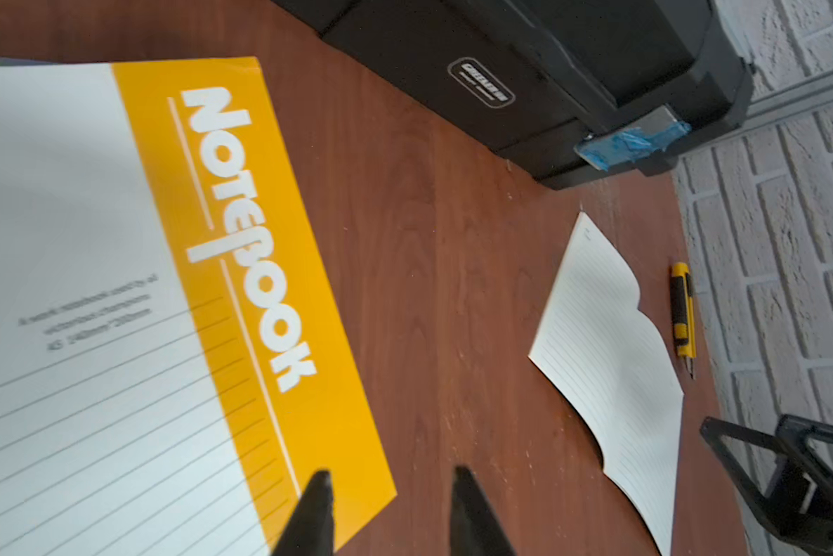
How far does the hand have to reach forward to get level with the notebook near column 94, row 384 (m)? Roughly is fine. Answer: 0.06 m
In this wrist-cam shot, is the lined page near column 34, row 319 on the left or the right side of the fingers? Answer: Left
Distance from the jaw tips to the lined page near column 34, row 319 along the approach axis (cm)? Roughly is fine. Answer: 6 cm
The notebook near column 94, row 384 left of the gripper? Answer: Yes
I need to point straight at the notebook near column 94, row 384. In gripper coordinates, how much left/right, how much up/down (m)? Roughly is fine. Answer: 0.10 m to the left and 0.03 m down
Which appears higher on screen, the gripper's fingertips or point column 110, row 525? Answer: The gripper's fingertips
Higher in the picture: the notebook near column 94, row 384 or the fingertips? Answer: The notebook near column 94, row 384
